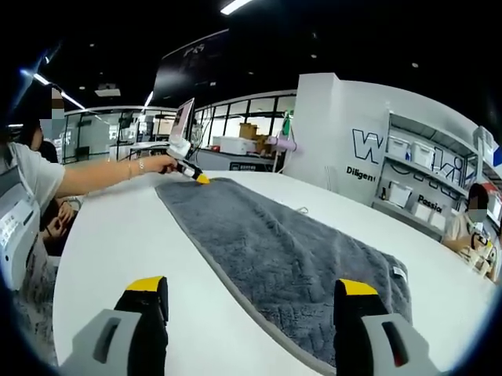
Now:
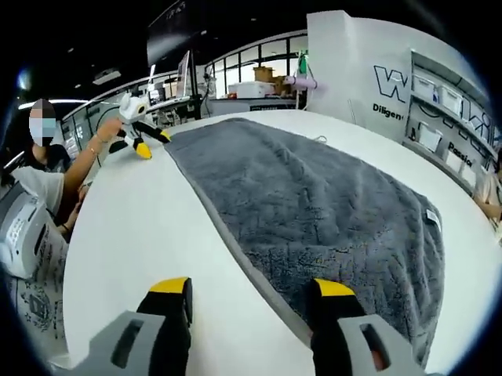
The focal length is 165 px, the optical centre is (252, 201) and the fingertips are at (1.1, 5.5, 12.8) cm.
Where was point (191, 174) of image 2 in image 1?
[194, 235]
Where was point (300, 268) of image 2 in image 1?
[304, 318]
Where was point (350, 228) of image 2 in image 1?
[332, 289]
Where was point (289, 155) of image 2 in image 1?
[280, 228]
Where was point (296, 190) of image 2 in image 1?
[289, 261]
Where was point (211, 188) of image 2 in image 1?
[217, 254]
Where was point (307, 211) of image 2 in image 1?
[300, 278]
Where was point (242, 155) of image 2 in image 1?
[238, 222]
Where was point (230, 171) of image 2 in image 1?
[230, 237]
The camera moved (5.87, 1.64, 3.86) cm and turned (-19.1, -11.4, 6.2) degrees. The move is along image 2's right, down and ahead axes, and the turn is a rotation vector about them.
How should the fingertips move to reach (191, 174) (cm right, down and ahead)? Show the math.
Same point in image 1: (194, 235)
Lens distortion: small
Without the rotation = (194, 235) rotated by (19.1, 11.4, -6.2) degrees = (231, 183)
Shift in x = 231 − 191 = 40 px
Pixels from centre = 231 − 252 = -21 px
Depth = (focal length × move right − pixels from centre × move ahead) ÷ shift = (165 × 5.87 − (-21) × 3.86) ÷ 40 = (968.55 − (-81.06)) ÷ 40 = 1049.61 ÷ 40 = 26.2 cm
Right of the camera ≈ -10.2 cm
Down from the camera ≈ -4.6 cm
Offset = (right, down, depth) − fingertips = (-10.2, -4.6, 26.2) − (1.1, 5.5, 12.8) = (-11.3, -10.1, 13.4) cm
Between the fingers? no
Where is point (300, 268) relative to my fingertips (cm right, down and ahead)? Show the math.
Same point in image 1: (304, 318)
Lens distortion: too large to triangulate
Depth ≈ 12.6 cm
Right of the camera ≈ 4.1 cm
Down from the camera ≈ 5.6 cm
Offset = (right, down, depth) − fingertips = (4.1, 5.6, 12.6) − (1.1, 5.5, 12.8) = (3.0, 0.1, -0.2) cm
Between the fingers? maybe
